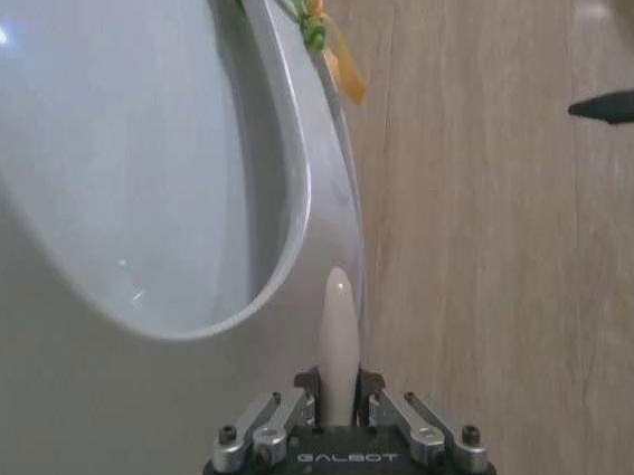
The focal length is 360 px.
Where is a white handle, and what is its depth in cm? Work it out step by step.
Position in the image: (337, 339)
Edge pixels: (320, 347), (359, 347)
Size in pixels = 359 − 320 = 39 px
Actual size ≈ 2.0 cm
Distance = focal length × actual size / size in pixels = 360 × 2.0 / 39 = 18.5 cm
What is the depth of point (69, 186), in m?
0.205
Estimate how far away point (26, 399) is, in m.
0.139
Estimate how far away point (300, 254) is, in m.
0.250
